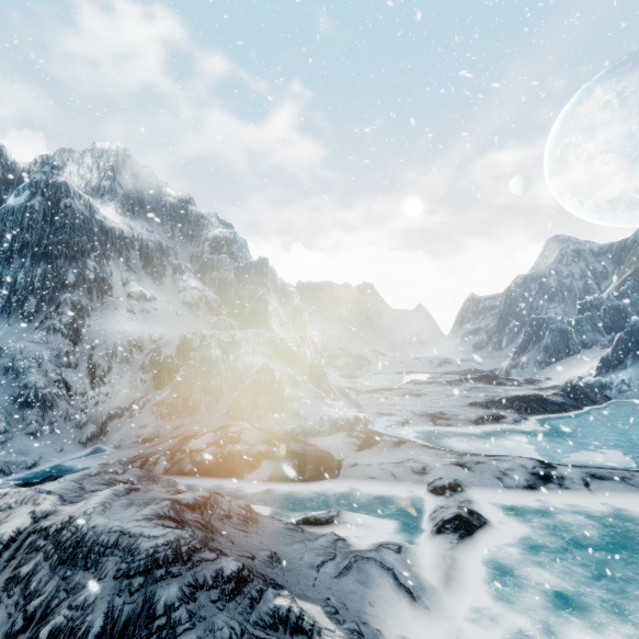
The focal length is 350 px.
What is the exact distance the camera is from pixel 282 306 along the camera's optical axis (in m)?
39.7

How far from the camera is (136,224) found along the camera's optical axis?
3829 cm

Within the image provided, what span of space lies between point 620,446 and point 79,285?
32.2 m

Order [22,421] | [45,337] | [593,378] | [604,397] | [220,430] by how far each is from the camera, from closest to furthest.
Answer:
[220,430] < [22,421] < [45,337] < [604,397] < [593,378]

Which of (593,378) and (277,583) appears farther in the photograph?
(593,378)

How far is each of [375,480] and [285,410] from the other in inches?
289

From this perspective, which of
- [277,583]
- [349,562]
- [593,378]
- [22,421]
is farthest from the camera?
[593,378]

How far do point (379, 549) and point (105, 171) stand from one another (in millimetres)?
45622

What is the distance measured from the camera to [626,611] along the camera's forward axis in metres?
5.36

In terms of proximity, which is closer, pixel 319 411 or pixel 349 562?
pixel 349 562

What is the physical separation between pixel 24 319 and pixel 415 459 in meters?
24.7

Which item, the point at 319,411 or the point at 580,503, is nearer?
the point at 580,503

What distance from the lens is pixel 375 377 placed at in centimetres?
5420

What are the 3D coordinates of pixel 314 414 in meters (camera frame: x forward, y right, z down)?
(16.84, -0.25, 4.53)

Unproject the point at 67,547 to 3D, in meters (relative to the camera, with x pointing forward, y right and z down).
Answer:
(4.72, -3.25, 2.94)

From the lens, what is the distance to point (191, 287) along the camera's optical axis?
110ft

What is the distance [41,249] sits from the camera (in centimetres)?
2530

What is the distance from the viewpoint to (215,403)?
57.3 feet

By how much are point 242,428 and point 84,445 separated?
24.6ft

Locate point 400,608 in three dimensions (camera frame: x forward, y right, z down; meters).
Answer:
(5.27, 1.20, 4.26)

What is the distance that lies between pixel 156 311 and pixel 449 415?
75.0ft

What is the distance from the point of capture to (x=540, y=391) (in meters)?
25.3

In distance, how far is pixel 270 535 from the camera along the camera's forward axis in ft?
22.1
